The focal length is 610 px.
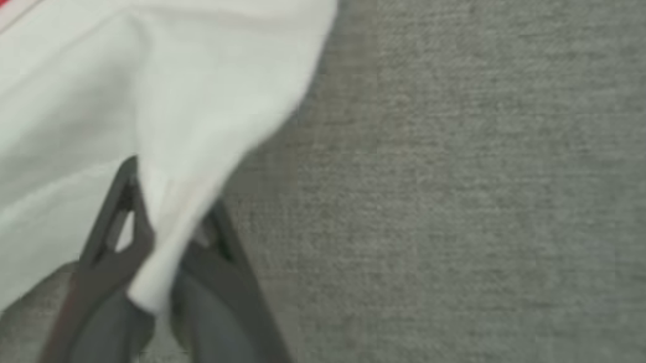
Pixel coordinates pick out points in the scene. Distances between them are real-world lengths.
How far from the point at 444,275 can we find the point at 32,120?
0.258ft

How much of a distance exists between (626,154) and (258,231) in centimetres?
6.4

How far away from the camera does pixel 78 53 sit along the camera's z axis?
4.00 inches

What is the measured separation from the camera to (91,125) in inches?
4.19

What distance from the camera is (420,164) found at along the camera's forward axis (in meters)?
0.12

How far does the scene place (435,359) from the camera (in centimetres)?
11.7

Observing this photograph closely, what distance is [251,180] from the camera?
0.402 feet

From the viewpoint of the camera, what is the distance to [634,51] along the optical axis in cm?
12.6

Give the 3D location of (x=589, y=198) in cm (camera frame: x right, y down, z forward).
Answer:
(4.3, 0.2, 12.1)

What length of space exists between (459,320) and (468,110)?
38 millimetres

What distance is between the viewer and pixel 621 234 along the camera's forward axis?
12.0cm

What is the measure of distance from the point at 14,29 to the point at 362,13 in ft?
0.26

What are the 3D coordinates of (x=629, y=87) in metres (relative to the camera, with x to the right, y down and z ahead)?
(0.052, -0.017, 0.125)

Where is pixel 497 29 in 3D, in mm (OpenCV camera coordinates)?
(32, -29, 128)

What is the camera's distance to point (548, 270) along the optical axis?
119 millimetres

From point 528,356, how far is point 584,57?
2.13 inches

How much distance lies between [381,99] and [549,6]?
0.117 feet

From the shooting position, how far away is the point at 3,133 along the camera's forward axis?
0.338ft
